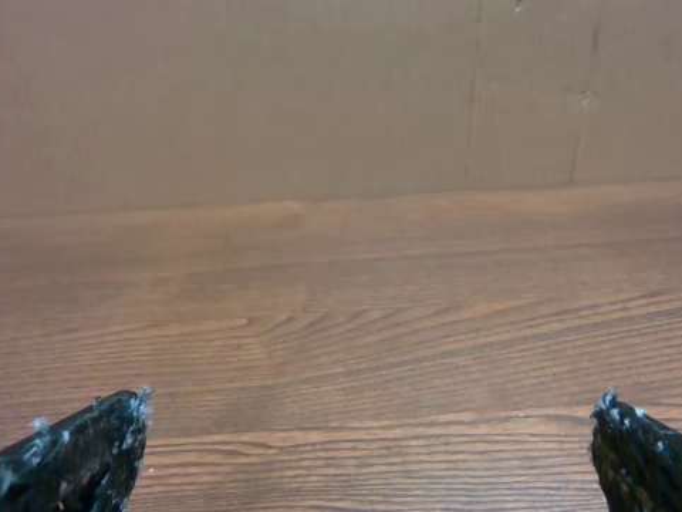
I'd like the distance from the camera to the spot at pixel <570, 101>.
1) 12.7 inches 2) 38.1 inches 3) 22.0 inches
3) 22.0 inches

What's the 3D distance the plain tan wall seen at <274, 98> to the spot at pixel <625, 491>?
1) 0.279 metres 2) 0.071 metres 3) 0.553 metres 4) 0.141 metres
3) 0.553 metres

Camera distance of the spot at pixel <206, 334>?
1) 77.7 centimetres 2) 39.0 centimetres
2) 39.0 centimetres

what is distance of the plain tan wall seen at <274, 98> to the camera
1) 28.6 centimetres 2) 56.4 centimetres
2) 56.4 centimetres

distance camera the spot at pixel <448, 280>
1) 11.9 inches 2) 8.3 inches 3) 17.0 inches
3) 17.0 inches

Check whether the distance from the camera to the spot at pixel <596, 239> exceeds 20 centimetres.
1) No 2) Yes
2) Yes

